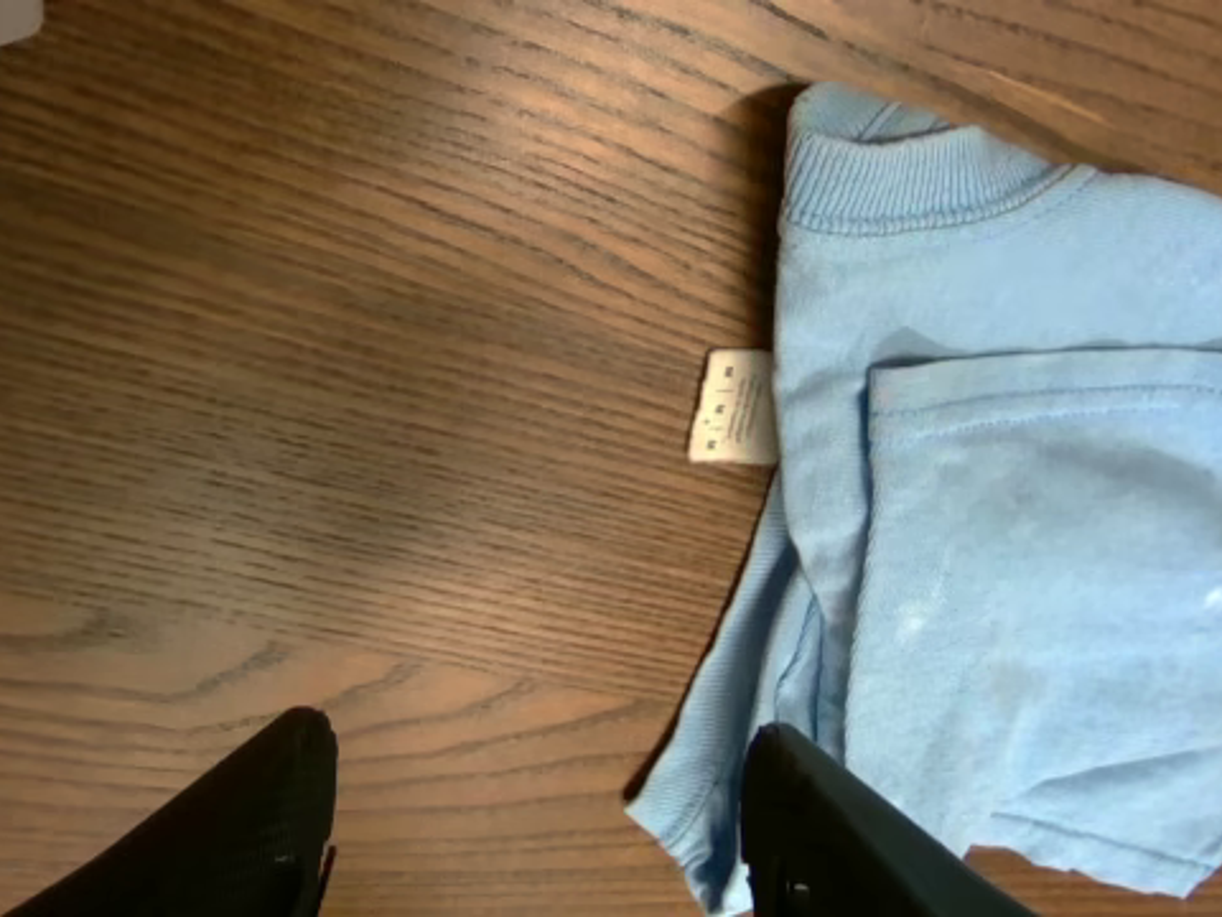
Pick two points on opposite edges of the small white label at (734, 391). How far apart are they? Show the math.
True size ≈ 2.6 cm
Endpoints: (734, 350), (734, 462)
Apparent size = 462 - 350 = 112 px
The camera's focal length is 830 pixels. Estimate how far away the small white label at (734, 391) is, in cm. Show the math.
Depth = focal length × true size / apparent size = 830 × 2.6 / 112 = 19.3 cm
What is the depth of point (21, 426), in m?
0.164
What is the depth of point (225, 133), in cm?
14.8
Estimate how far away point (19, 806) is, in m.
0.203
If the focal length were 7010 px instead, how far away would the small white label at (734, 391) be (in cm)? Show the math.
Depth = focal length × true size / apparent size = 7010 × 2.6 / 112 = 162.7 cm
